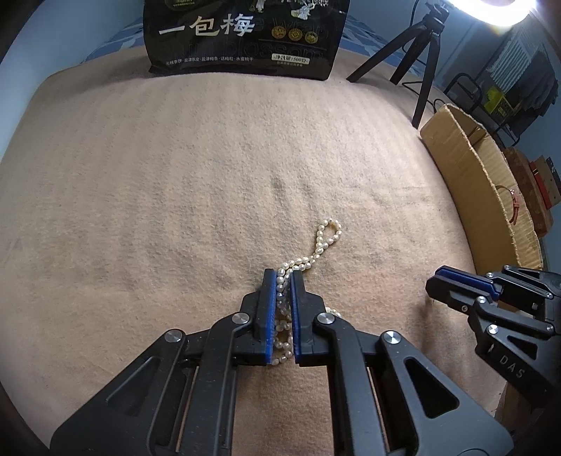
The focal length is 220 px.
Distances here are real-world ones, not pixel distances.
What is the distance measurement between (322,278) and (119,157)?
7.22 inches

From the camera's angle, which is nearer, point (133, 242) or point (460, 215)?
point (133, 242)

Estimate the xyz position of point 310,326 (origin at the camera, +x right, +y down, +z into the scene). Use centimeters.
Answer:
(1.1, 4.1, 7.7)

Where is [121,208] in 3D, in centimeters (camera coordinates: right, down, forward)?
(-11.3, -0.9, 12.2)

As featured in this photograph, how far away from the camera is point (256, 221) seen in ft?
0.461

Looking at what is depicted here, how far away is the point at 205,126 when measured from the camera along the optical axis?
16.5cm

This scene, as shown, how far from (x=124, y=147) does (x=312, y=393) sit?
23.1 cm

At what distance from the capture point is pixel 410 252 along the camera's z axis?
15.5cm

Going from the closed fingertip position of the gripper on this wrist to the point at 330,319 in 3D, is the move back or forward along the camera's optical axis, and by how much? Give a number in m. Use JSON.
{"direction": "back", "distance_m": 0.053}

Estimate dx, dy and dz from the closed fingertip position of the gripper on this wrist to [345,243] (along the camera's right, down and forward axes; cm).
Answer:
(4.5, -1.9, 1.6)

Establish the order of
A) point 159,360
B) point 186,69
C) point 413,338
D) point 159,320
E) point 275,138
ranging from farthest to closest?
point 186,69 → point 275,138 → point 413,338 → point 159,320 → point 159,360

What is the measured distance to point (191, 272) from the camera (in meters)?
0.119

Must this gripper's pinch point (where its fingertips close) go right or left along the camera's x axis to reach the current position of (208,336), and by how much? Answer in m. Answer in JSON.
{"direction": "left", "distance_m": 0.026}

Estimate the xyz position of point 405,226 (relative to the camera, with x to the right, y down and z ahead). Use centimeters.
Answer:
(10.7, 0.5, 16.4)

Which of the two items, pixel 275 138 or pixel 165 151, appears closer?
pixel 165 151

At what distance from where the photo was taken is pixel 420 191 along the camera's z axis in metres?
0.188

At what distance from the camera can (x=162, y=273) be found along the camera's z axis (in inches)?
4.48

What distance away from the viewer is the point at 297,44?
19.2cm

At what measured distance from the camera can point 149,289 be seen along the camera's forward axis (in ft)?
0.354

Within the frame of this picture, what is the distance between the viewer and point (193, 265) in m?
0.120

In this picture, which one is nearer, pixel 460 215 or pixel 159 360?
pixel 159 360

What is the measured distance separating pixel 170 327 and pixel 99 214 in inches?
3.77

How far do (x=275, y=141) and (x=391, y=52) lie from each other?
0.243m

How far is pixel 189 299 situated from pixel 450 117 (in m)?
0.306

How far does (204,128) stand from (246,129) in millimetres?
36

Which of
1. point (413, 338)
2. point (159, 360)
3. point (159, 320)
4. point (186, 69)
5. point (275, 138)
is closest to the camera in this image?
point (159, 360)

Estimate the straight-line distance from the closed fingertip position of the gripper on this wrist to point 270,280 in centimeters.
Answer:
2.4
